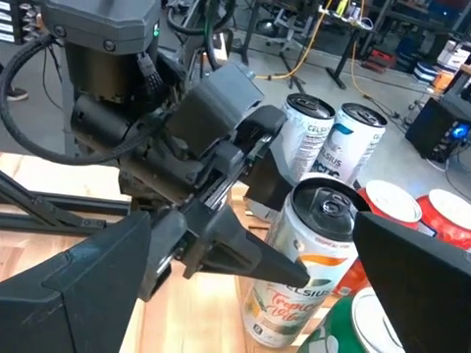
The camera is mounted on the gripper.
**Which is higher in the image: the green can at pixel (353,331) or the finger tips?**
In the image, the finger tips appear higher than the green can at pixel (353,331).

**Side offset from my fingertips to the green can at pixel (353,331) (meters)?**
Centering the tool tip on the green can at pixel (353,331) calls for a sideways translation of 0.061 meters to the right.

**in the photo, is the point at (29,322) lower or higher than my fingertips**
In the photo, the point at (29,322) appears lower than the fingertips.

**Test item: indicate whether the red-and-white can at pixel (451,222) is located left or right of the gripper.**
Compared with the jaws, the red-and-white can at pixel (451,222) is off to the right.

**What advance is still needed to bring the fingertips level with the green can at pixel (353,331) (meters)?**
The forward offset of the green can at pixel (353,331) from the gripper's fingertips along the tool axis is 0.045 meters.

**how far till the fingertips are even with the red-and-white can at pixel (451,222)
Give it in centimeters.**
The gripper's remaining advance to be level with the red-and-white can at pixel (451,222) is 16.7 centimeters.

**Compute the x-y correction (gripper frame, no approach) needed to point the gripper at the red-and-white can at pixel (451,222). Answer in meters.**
The in-plane displacement from the gripper axis to the red-and-white can at pixel (451,222) amounts to 0.197 meters to the right and 0.091 meters down.

